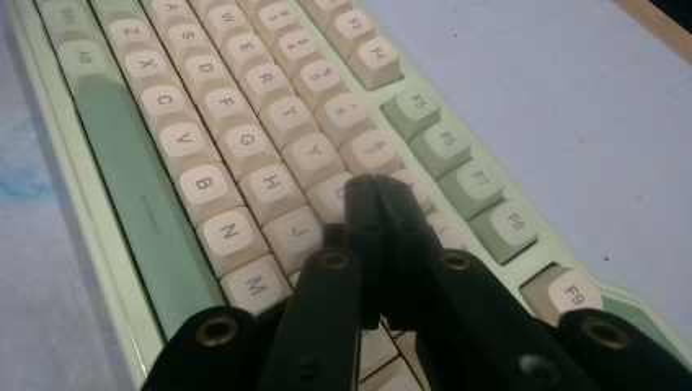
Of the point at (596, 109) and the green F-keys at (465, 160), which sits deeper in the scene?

point at (596, 109)

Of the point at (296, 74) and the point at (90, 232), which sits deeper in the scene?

point at (296, 74)

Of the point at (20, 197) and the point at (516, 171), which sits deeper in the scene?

point at (516, 171)

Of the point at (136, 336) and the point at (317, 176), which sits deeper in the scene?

point at (317, 176)

